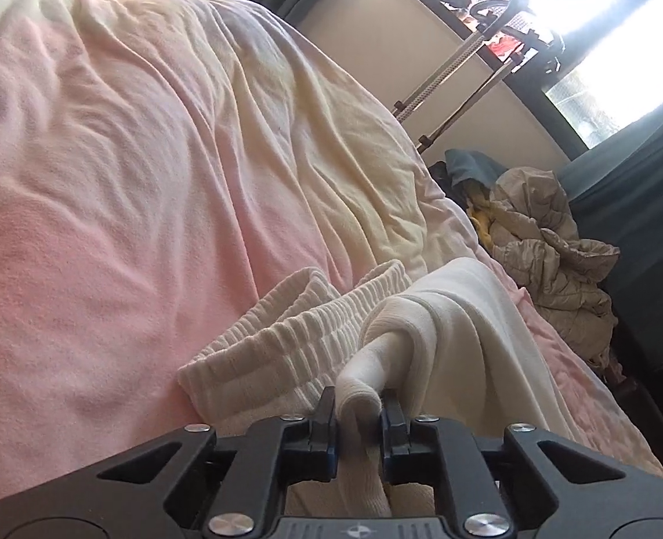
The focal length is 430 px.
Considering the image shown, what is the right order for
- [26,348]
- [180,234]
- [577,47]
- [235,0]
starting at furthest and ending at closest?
[577,47] > [235,0] > [180,234] > [26,348]

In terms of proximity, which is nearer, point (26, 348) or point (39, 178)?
point (26, 348)

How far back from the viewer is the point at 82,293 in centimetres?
14.8

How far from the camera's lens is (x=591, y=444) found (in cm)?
53.0

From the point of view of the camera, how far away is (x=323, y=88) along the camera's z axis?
46.9cm

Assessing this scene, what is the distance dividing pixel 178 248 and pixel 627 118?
1.96 m

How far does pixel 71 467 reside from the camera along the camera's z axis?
0.11 meters

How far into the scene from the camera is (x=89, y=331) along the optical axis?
0.14m

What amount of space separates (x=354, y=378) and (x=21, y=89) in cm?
23.2

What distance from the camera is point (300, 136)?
393 millimetres

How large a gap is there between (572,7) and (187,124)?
188.4cm

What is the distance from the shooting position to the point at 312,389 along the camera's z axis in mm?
161

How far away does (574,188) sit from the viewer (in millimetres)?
1452

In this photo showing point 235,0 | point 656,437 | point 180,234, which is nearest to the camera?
point 180,234

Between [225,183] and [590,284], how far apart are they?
133.6cm

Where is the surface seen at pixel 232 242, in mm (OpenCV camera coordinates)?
(-59, -16, 253)

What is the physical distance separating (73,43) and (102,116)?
0.11m

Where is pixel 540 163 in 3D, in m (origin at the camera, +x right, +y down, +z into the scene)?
(0.833, -0.439, 1.572)

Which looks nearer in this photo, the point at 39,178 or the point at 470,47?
the point at 39,178

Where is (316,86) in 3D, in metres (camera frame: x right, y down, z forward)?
(-0.018, -0.199, 0.445)

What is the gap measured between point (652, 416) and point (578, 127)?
3.966 ft

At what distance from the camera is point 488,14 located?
1183mm
